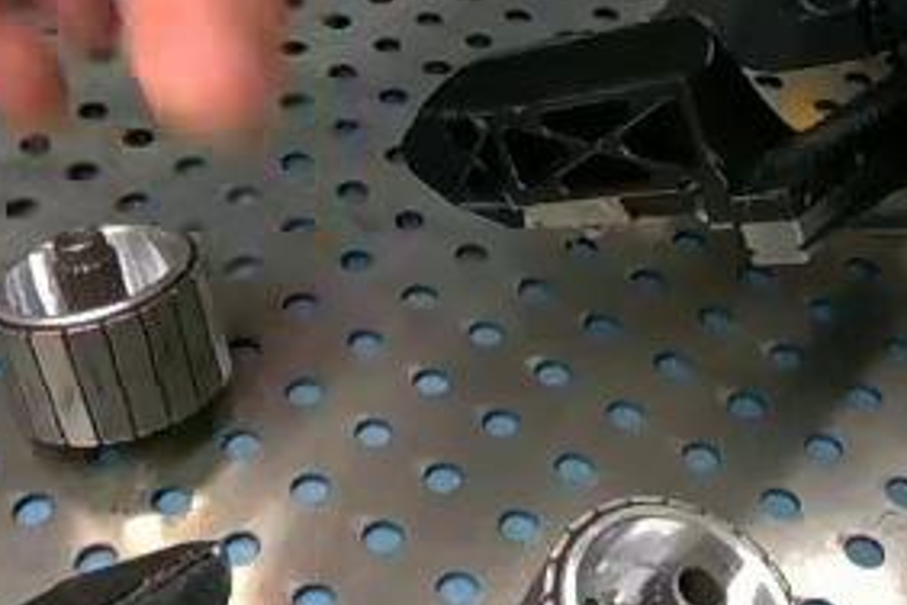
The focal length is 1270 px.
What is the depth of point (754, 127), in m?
0.168
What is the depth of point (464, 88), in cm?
19.5
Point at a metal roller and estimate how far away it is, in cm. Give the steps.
Position in the image: (104, 320)
Edges: (76, 228), (133, 440)
Span in the image = √((133 − 76)² + (440 − 228)²) = 220 px
Physical span ≈ 3.3 cm
Depth = focal length × physical span / span in the image = 1270 × 3.3 / 220 = 19.1 cm
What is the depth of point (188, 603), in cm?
9.6
